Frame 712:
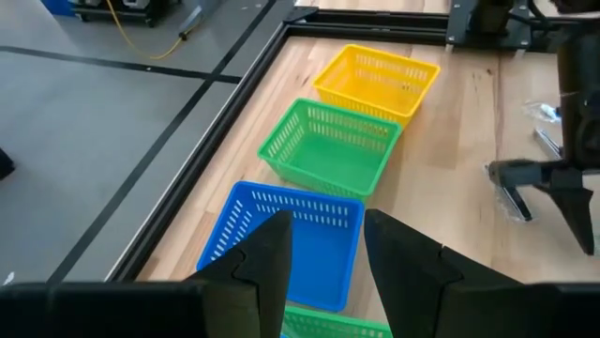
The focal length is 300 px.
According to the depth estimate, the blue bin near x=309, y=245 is 14 inches from the camera.
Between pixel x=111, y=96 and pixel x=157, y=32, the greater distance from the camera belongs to pixel x=157, y=32.
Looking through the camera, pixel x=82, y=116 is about 77 inches away.
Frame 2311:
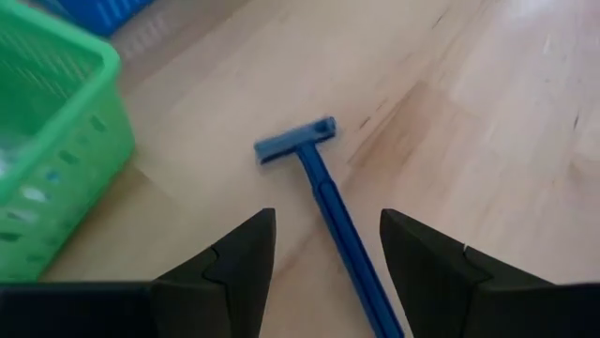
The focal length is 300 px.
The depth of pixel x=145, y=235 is 5 inches.
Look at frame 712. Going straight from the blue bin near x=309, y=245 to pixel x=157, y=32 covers 106 inches.
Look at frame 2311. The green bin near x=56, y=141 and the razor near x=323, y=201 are 4 inches apart.
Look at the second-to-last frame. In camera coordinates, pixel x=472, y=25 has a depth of 20 inches.
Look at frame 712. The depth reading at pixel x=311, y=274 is 13 inches.
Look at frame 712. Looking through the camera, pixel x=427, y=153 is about 16 inches away.
